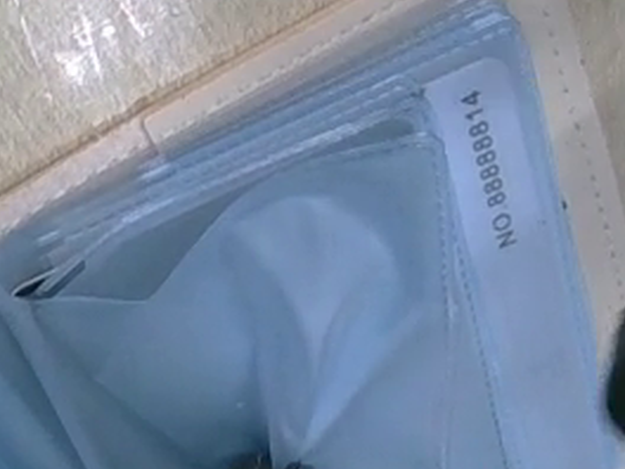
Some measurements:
Please report the distance between the lens and the printed number @ (486, 164). (in millimeters) No need to be exact. Format: JSON
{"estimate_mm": 143}

What is the distance between the camera and point (422, 136) (millimeters)? No need to be exact. Format: JSON
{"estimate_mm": 137}

Report the depth value at point (24, 257). (in millimeters) No need to be exact. Format: JSON
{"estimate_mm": 122}

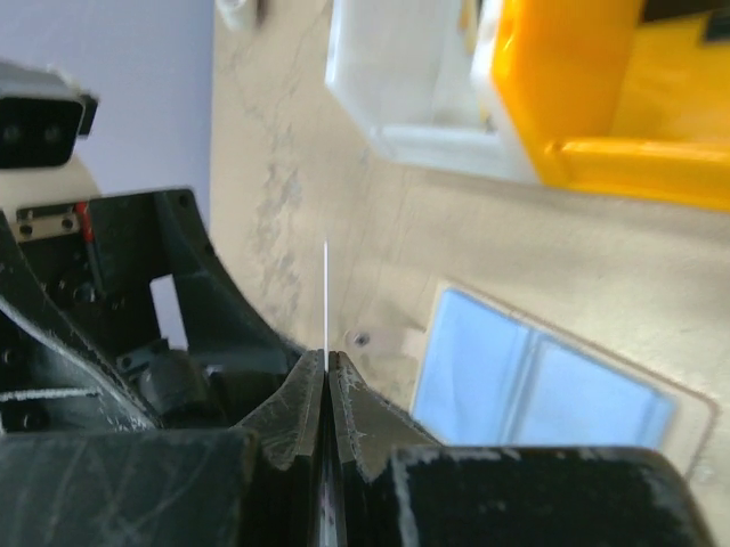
Please report the distance between the lens and point (387, 82). (in millimeters) No need to be exact. Format: JSON
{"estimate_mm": 293}

What is the distance between the camera and the thin white card @ (326, 291) (millimeters)? No need to be exact. Format: JSON
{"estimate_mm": 434}

Report the depth value at point (49, 91). (in millimeters) No need to be exact. Format: JSON
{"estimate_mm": 211}

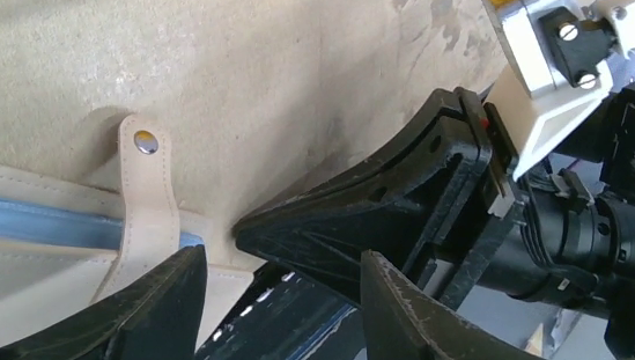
Please report the distance between the lens and the holder @ (8, 265). (in millimeters) No need to be exact. Format: JSON
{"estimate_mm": 178}

What is the distance between the camera and point (425, 86) (millimeters)? No need to be exact. Format: JSON
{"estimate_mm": 336}

Report the depth value at point (322, 271). (in millimeters) No need to be exact. Format: JSON
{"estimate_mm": 247}

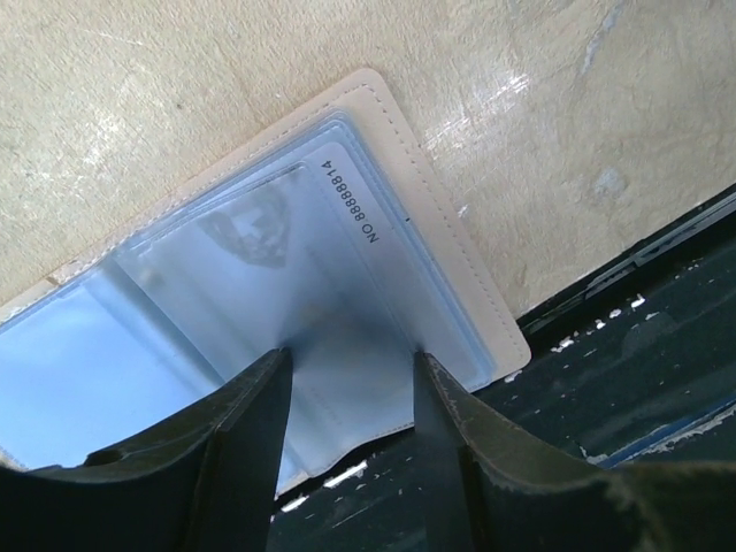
Please report the distance between the lens and point (104, 413). (in millimeters) No need to be exact. Format: JSON
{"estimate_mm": 152}

What is the distance between the camera and point (469, 100) (millimeters)? No need to be exact. Format: JSON
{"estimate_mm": 128}

Report the depth value at point (505, 449). (in millimeters) No need to be exact. Format: JSON
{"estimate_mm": 77}

